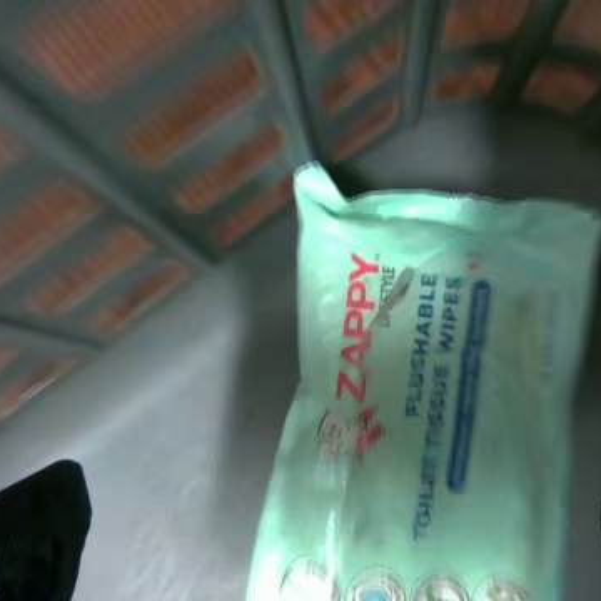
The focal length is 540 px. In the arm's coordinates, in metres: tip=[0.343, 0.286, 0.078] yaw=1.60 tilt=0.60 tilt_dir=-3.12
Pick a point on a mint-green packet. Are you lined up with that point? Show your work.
Mint-green packet: at (414, 515)
Spot straight below the gripper: (337, 462)
Offset right in the image ≈ 0.019 m
Offset up in the image ≈ -0.013 m
Image right, in the arm's axes = (cos(yaw), sin(yaw)) = (cos(1.60), sin(1.60)) = (-0.029, 1.000)
Image up, in the arm's axes = (-sin(yaw), cos(yaw)) = (-1.000, -0.029)
Move = offset right * image right + offset up * image up = 0.019 * (-0.029, 1.000) + (-0.013) * (-1.000, -0.029) = (0.012, 0.019) m
Goal = tip + move = (0.343, 0.286) + (0.012, 0.019) = (0.355, 0.305) m
Distance to move = sqrt(0.012^2 + 0.019^2) = 0.022 m
Lined up (within 0.02 m)? 0.022 >= 0.02, so no
